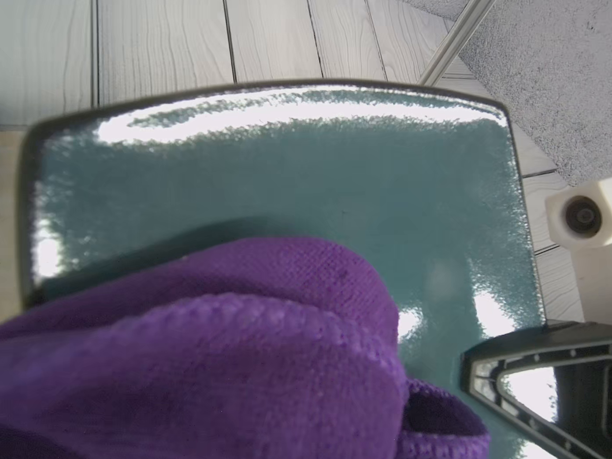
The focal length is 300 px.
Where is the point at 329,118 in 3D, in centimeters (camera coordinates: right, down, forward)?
(0.8, -3.4, 9.9)

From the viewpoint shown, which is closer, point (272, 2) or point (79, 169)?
point (79, 169)

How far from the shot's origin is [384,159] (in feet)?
0.36

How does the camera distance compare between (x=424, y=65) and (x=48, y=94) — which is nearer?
(x=48, y=94)

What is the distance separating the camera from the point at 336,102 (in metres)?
0.10

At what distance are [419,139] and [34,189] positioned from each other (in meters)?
0.12

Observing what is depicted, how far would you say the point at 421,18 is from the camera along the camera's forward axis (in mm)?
600

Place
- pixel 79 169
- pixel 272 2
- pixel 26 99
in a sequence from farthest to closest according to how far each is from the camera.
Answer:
pixel 272 2 > pixel 26 99 > pixel 79 169

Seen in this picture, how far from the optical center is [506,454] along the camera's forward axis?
0.426 feet

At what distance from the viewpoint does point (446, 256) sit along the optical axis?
12.4 centimetres

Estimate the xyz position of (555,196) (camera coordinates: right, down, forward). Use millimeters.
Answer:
(137, -17, 157)

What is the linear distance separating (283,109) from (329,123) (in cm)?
1.6

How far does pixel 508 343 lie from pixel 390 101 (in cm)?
11.4

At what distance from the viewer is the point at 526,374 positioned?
0.13 meters

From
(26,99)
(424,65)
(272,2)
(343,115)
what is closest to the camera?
(343,115)

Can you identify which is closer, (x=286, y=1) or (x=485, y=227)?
(x=485, y=227)

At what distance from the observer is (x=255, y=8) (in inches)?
18.23

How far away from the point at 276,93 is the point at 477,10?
2.370 feet

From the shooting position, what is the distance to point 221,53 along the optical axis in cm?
48.4

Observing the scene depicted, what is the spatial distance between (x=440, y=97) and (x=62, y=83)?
0.49 meters

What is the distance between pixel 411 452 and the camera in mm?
61

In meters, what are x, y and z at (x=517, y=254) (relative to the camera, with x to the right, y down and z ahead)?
(0.100, 0.011, 0.135)

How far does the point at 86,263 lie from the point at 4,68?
0.46 meters
